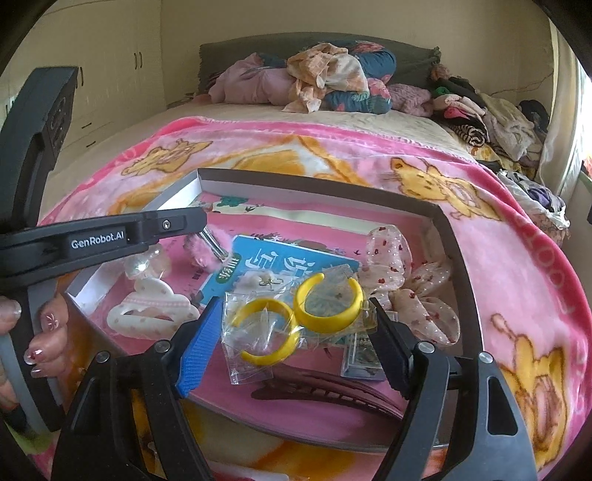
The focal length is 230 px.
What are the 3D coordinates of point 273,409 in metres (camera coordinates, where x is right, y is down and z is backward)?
(-0.012, 0.097, -0.106)

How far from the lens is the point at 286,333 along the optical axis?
10.3 cm

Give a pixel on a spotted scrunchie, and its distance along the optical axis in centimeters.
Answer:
(418,289), 14.1 centimeters

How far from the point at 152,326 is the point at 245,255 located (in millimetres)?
102

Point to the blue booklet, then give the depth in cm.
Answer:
[281, 259], 19.4 cm

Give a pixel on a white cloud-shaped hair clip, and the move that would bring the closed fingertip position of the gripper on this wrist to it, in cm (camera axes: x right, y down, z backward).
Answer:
(151,309), offset (-9.7, 0.8, 0.3)

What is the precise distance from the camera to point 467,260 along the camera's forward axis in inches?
7.77

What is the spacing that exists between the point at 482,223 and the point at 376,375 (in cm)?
29.5

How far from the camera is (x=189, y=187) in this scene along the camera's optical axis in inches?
10.38

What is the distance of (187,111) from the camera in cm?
113.8

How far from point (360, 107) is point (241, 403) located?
3.680 ft

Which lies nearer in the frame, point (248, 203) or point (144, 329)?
point (144, 329)

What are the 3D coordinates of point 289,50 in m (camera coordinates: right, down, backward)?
(-0.039, -1.561, -1.353)

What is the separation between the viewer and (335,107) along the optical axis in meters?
0.907

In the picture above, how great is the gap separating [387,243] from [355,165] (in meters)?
0.256

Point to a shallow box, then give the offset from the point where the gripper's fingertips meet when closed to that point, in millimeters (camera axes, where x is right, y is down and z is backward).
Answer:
(449, 239), offset (143, -39, -46)

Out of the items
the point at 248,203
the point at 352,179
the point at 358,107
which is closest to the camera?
the point at 248,203

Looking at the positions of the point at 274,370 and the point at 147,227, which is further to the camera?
the point at 274,370

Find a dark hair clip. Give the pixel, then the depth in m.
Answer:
(329, 392), 0.108 m

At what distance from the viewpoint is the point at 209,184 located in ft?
0.919

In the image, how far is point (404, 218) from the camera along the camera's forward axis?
0.750ft

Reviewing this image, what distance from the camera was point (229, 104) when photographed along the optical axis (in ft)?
3.876
